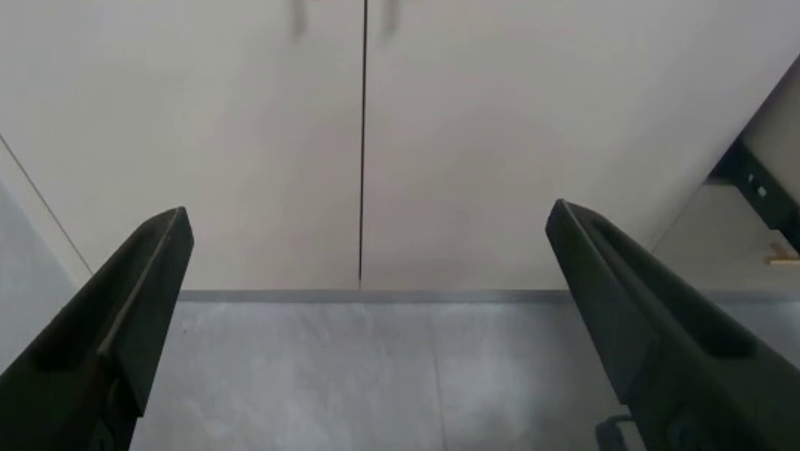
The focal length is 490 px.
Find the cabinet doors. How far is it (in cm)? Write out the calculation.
Location: (458, 117)
Edge pixels: (366, 128), (742, 128)
Apparent size = 742 - 366 = 376 px
Actual size ≈ 39.1 cm
Distance = focal length · actual size / apparent size = 490 · 39.1 / 376 = 51.0 cm
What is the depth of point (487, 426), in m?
0.672
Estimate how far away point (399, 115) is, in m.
0.479
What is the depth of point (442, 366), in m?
0.733
